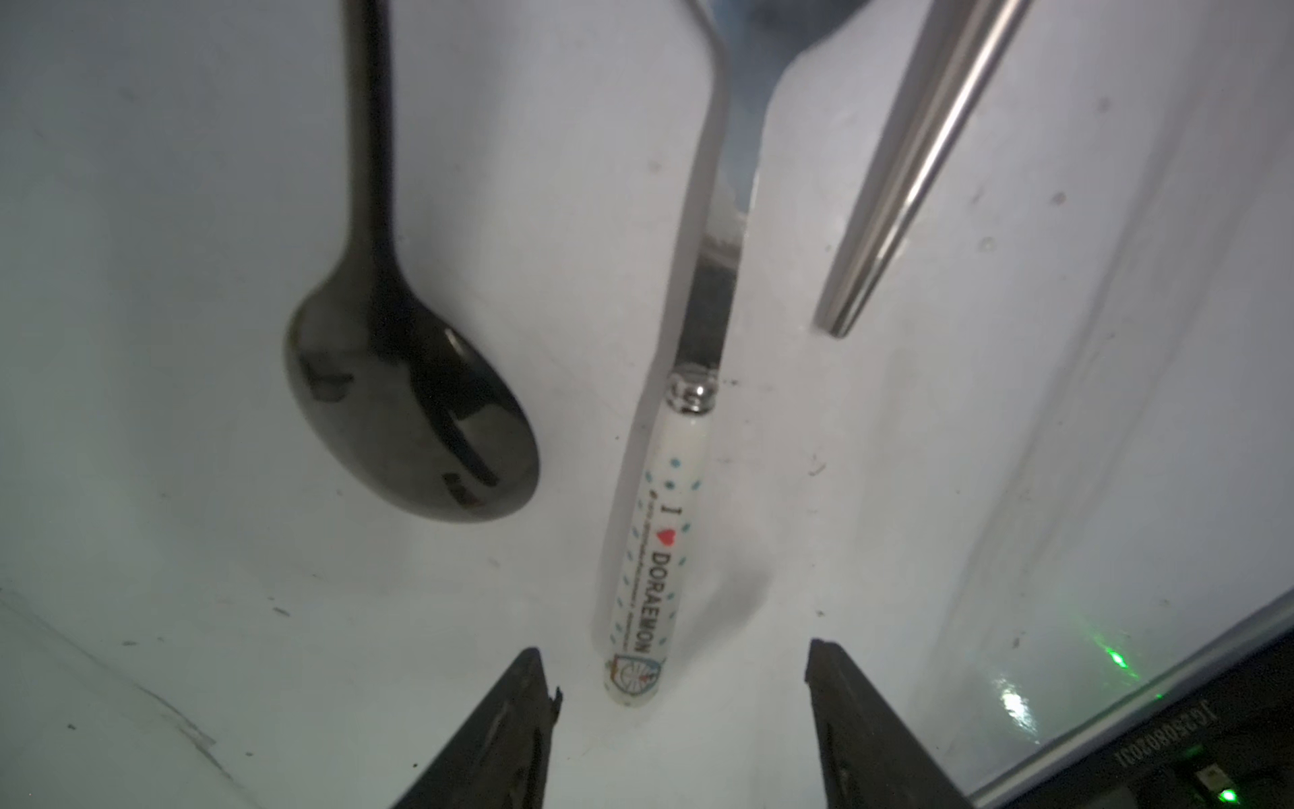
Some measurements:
distance between the black spoon at (413, 435) and the white printed handle at (648, 561) (inches):
2
the black spoon z-depth (inches):
3
